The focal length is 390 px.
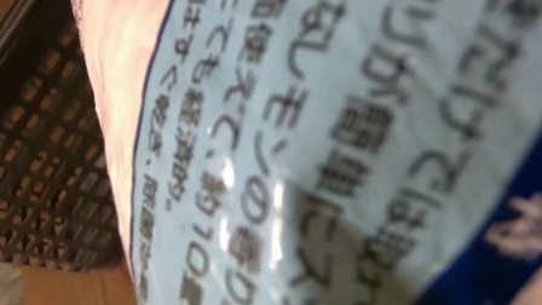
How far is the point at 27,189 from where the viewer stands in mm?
444

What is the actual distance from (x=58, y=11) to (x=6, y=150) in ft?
0.531

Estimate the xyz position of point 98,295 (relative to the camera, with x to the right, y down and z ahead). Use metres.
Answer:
(-0.261, 0.217, 0.570)

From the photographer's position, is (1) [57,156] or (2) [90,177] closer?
(1) [57,156]

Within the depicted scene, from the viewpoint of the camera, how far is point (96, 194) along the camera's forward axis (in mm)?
500

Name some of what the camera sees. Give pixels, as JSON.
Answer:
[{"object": "black mesh crate", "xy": [9, 170]}]

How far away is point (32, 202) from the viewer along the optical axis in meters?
0.453

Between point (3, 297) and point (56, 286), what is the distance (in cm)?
29.5

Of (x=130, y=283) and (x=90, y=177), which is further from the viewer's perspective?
(x=130, y=283)

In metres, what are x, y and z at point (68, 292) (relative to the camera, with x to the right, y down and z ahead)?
(-0.345, 0.238, 0.637)

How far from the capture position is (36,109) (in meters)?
0.417

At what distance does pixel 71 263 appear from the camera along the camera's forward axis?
52.4 cm

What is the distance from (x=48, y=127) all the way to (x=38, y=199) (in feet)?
0.303

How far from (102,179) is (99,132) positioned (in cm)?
6.7

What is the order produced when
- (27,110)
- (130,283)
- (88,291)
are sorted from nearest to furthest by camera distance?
(27,110), (130,283), (88,291)

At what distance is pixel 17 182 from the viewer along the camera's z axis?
0.434 metres

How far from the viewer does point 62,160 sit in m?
0.456

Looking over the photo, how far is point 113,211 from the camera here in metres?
0.527
